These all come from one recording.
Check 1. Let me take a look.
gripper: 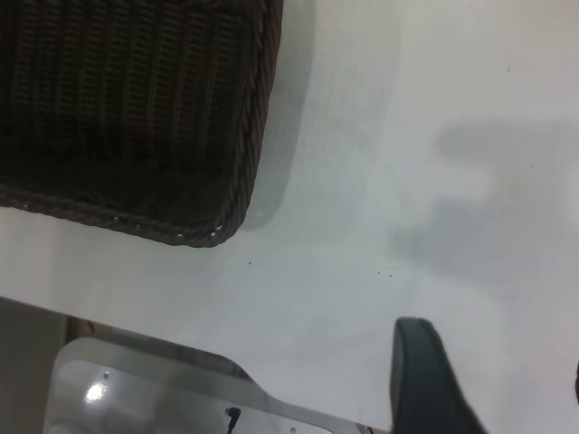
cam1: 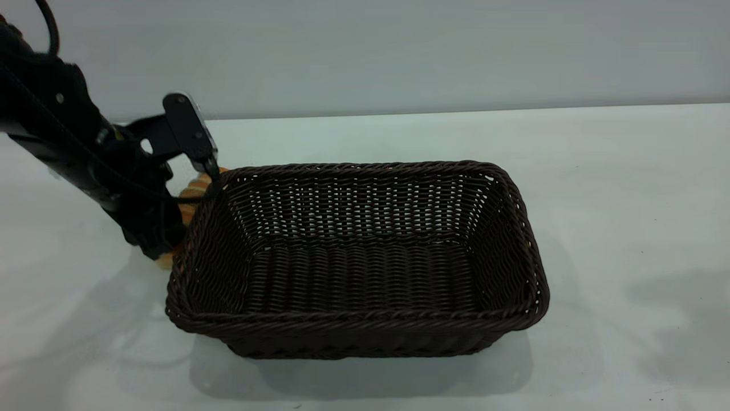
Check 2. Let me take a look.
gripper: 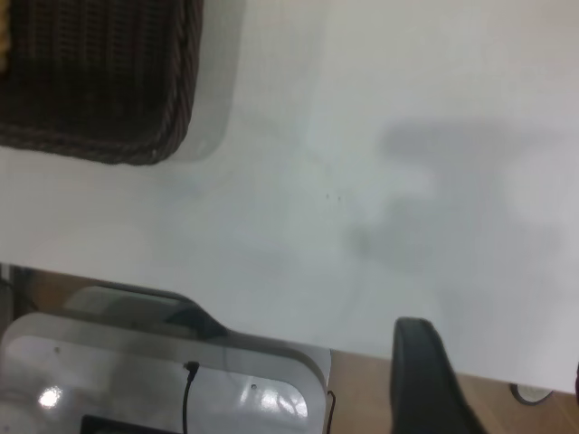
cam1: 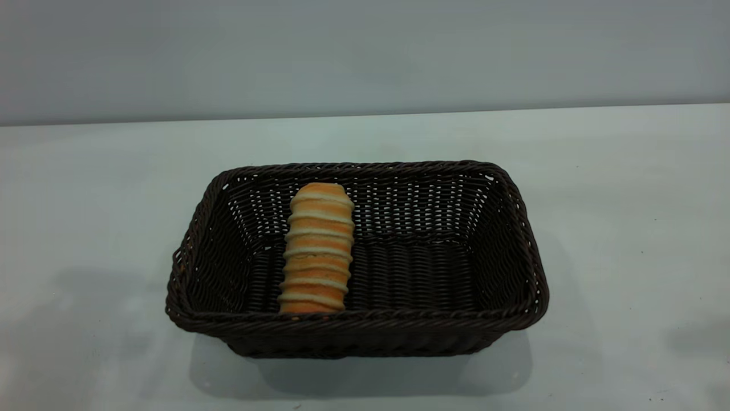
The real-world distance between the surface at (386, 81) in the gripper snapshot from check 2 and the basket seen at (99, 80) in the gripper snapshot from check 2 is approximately two hundred twenty-seven millimetres.
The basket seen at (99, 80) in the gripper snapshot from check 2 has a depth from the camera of four hundred forty-four millimetres.
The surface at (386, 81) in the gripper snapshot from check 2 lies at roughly four hundred twenty-five millimetres from the camera.
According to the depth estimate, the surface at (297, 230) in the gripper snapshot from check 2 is four hundred forty-nine millimetres from the camera.
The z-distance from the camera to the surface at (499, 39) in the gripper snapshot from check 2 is four hundred eleven millimetres.
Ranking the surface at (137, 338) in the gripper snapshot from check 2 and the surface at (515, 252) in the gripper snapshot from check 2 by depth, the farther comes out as the surface at (137, 338) in the gripper snapshot from check 2.
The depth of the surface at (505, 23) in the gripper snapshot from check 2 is four hundred nine millimetres.
